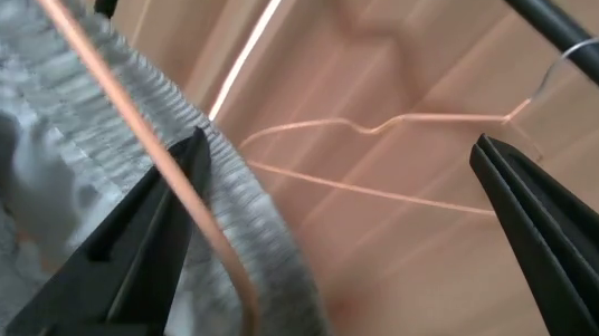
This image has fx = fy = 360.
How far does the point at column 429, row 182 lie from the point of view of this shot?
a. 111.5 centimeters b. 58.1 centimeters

b.

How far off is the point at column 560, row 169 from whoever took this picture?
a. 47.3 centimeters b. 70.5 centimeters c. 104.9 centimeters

a.

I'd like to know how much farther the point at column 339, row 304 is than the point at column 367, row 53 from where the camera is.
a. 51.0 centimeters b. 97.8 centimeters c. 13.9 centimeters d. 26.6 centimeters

d.

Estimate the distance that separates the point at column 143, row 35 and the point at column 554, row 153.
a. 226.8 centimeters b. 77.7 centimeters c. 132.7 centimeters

b.

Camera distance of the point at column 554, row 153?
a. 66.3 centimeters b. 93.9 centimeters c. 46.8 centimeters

c.

